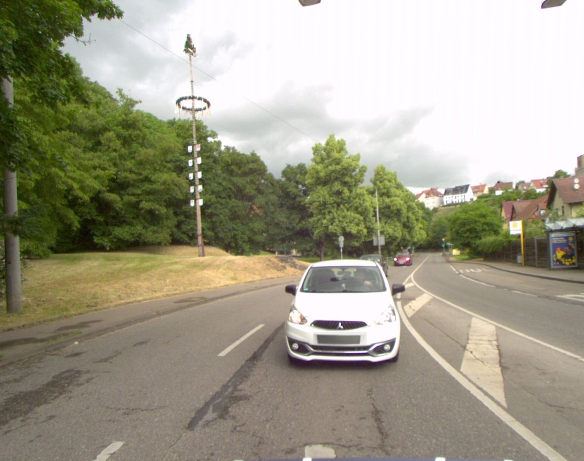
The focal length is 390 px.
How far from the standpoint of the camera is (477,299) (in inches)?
522

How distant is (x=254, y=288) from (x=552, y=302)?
502 inches

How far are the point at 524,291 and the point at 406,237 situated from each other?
53.2 metres

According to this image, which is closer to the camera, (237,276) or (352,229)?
(237,276)

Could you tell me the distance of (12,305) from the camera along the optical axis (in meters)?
10.2

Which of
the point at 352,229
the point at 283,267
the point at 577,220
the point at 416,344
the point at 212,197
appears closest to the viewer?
the point at 416,344

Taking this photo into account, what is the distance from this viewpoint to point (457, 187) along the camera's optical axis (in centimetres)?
3671

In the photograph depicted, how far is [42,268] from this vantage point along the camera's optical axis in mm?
20419

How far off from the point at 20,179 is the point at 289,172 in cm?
5775

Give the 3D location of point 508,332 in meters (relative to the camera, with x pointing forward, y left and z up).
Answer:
(7.71, -4.43, -2.07)

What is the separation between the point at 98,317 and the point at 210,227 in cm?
3761

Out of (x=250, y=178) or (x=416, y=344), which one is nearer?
(x=416, y=344)

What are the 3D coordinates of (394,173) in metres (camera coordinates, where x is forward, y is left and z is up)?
(69.52, -18.20, 9.84)

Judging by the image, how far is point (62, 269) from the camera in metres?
20.9

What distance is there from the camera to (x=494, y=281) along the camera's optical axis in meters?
20.3

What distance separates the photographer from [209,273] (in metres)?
23.7

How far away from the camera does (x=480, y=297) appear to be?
44.9 feet

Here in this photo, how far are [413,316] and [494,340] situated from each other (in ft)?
9.98

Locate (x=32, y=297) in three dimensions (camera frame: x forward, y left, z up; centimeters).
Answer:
(1323, 854, -225)

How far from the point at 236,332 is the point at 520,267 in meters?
26.5

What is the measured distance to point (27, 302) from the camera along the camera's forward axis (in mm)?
12375

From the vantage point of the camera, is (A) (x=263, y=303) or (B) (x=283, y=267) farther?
(B) (x=283, y=267)

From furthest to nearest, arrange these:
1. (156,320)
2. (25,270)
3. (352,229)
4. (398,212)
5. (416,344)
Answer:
(398,212) > (352,229) > (25,270) > (156,320) > (416,344)
